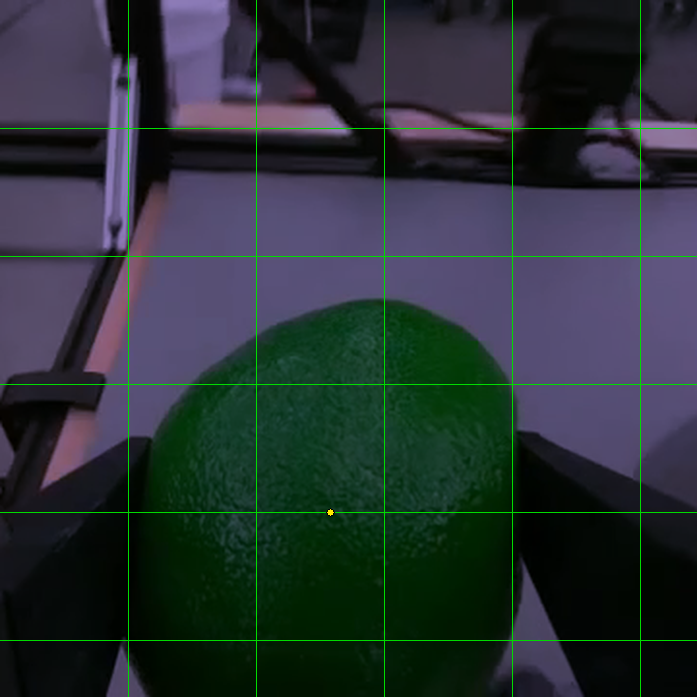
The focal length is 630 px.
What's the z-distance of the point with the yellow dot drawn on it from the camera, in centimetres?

7.8 centimetres.

